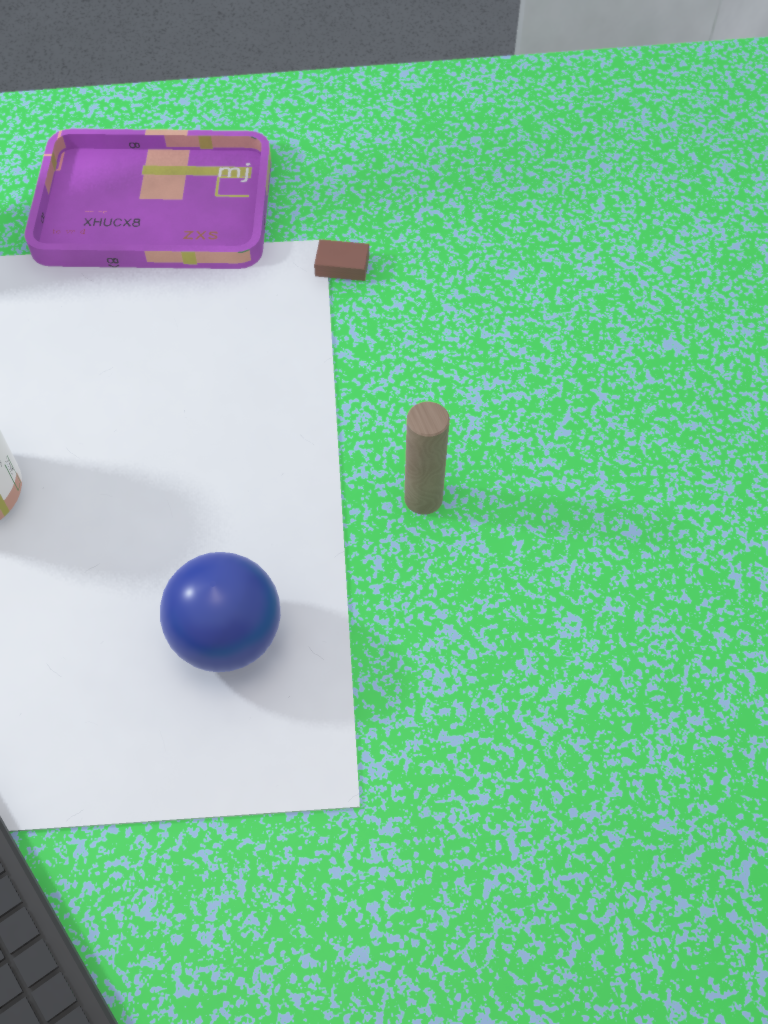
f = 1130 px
The camera is separated from the tray located at x=151, y=199 by 841 mm.
The camera is separated from the cylinder located at x=426, y=457 by 651 mm.
The camera is separated from the ball located at x=220, y=612 by 599 mm.
